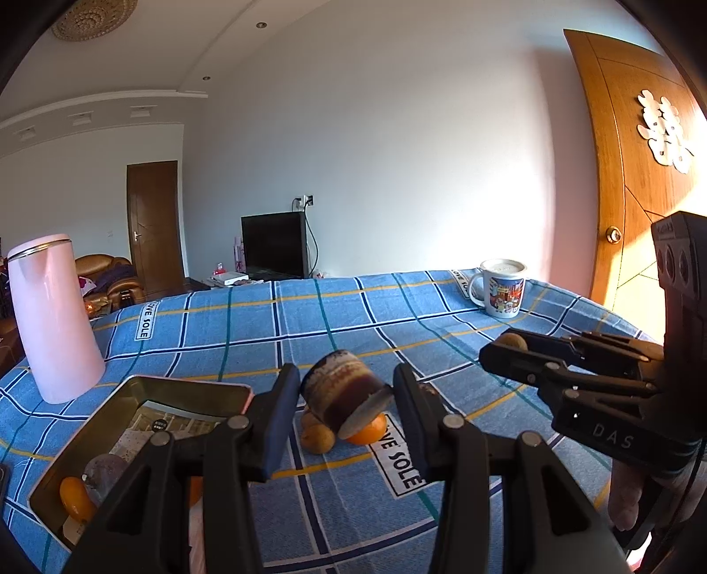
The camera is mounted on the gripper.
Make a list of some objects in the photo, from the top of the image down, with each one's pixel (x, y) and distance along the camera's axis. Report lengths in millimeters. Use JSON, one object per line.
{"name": "wooden door", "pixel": [152, 187], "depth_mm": 3129}
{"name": "black television", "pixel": [275, 244], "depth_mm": 1844}
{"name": "white printed mug", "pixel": [504, 280], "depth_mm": 428}
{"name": "orange fruit", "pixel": [373, 432], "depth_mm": 199}

